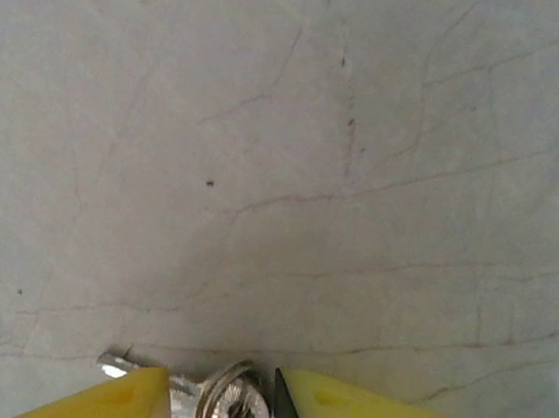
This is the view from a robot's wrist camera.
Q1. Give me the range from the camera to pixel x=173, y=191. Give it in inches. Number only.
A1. 3.6

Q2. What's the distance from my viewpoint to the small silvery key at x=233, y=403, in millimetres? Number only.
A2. 95

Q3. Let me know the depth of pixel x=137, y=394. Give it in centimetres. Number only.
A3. 7.8

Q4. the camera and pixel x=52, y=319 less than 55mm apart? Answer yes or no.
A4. no

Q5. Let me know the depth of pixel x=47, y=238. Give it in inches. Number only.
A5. 3.9

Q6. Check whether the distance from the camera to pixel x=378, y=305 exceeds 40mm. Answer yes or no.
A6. yes

